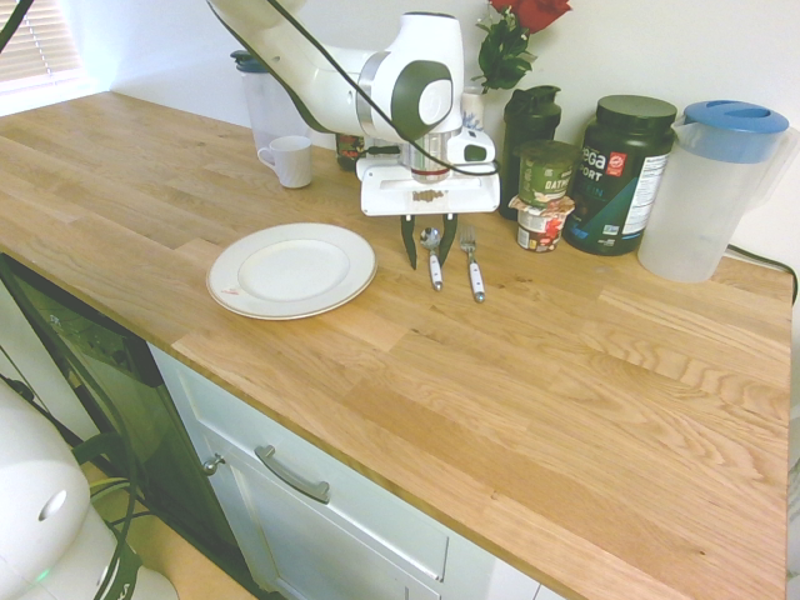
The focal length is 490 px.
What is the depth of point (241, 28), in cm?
42.1
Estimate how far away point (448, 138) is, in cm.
62.1
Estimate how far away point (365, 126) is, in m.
0.547
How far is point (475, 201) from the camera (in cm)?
69.3
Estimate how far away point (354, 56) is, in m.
0.538
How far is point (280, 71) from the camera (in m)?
0.516
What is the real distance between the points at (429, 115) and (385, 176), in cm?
14.7
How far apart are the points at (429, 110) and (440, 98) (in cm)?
2.3
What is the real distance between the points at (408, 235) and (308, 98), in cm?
24.9
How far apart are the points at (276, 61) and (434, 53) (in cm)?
17.2
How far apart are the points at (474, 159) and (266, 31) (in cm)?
29.7
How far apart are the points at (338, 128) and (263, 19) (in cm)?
20.4
